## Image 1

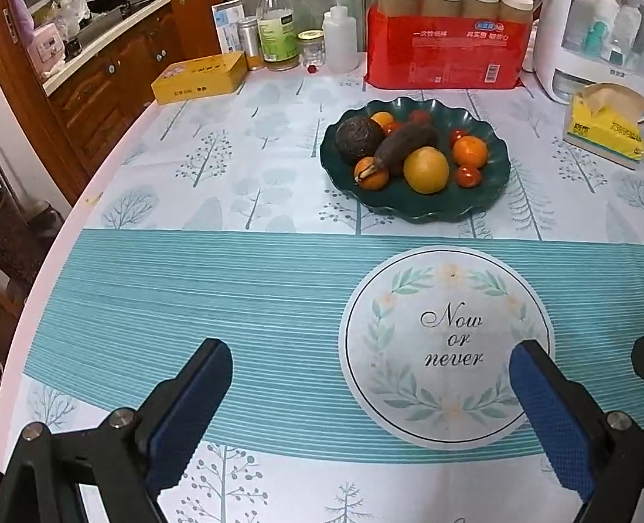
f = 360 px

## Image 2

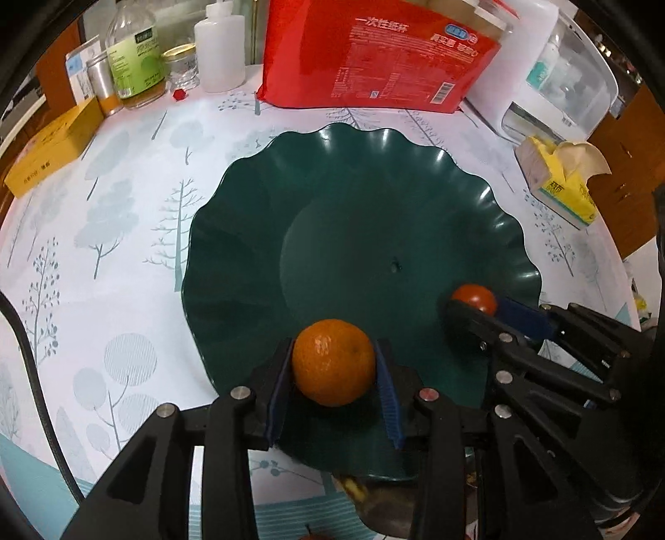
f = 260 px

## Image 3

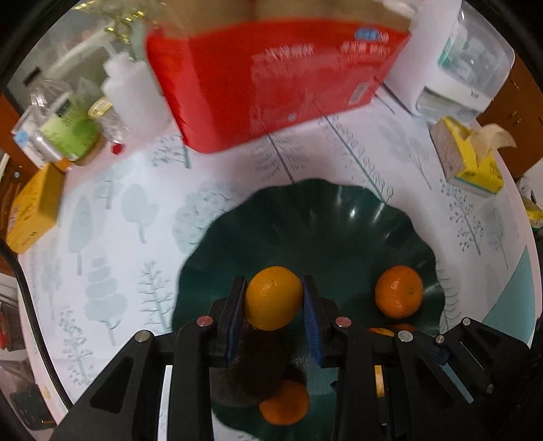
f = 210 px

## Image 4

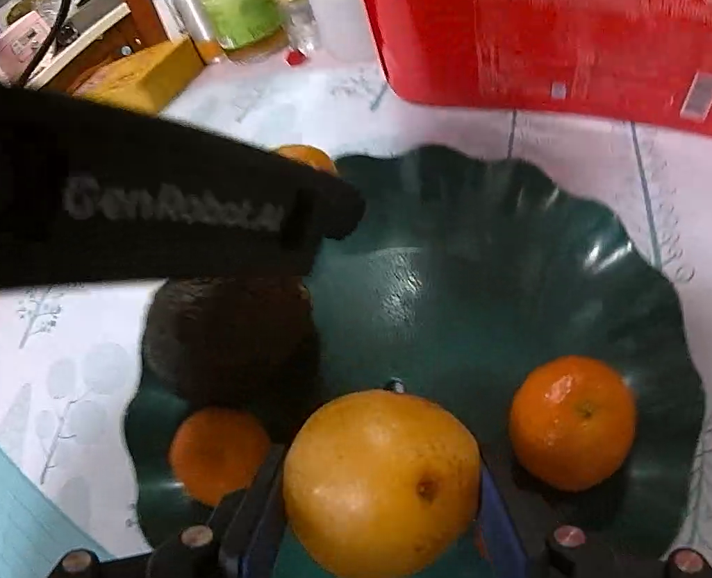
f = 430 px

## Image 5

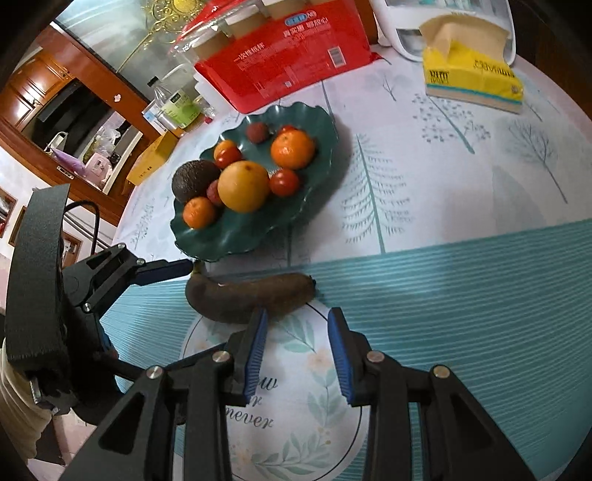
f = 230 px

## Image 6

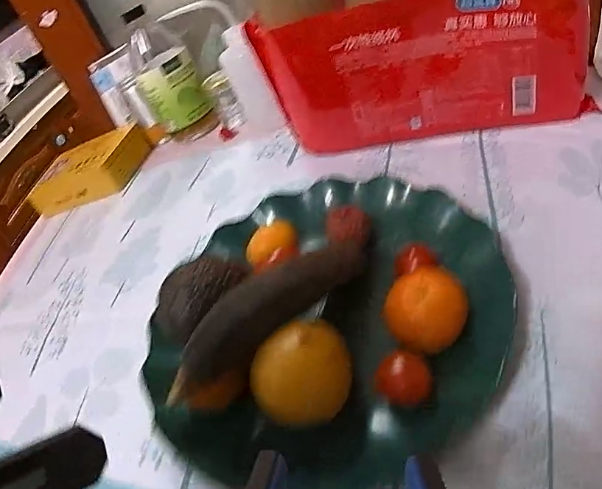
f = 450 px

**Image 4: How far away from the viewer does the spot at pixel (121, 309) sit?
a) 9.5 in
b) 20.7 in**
a

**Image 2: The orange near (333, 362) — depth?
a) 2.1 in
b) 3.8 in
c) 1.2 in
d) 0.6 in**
b

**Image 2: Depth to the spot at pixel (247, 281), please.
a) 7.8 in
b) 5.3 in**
b

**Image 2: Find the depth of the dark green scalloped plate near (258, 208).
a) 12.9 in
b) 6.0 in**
b

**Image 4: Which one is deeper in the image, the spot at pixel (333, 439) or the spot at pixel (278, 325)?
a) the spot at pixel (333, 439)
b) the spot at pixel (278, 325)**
b

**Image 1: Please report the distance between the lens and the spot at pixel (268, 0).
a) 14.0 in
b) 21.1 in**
b

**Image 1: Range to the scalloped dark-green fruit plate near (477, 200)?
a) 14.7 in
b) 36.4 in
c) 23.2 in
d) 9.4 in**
a

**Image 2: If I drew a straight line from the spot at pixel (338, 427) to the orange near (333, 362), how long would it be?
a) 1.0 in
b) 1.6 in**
b

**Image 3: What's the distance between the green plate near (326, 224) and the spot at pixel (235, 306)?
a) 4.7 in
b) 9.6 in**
a

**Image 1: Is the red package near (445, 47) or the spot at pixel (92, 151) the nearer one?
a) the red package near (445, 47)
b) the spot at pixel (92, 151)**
a

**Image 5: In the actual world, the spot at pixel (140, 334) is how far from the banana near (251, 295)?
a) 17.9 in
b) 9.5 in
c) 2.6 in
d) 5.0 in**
b

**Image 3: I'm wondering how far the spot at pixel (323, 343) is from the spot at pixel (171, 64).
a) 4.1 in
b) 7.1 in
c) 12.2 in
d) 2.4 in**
b

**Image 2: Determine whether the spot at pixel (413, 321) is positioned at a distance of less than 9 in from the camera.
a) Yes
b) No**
a

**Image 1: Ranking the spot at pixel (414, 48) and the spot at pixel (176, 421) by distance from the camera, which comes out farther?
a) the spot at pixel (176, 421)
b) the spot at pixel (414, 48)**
b

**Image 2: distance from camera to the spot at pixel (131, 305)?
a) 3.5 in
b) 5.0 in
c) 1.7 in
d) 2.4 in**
b

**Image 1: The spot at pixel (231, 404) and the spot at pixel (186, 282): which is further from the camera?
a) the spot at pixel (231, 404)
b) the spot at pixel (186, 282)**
b

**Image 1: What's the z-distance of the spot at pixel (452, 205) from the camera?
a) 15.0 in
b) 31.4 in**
a

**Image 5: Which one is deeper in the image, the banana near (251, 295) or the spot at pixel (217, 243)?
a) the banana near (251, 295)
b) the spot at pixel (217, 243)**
b

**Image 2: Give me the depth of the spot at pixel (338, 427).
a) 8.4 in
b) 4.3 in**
b

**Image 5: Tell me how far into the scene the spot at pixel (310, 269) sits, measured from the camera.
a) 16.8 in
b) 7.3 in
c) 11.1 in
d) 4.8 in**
b

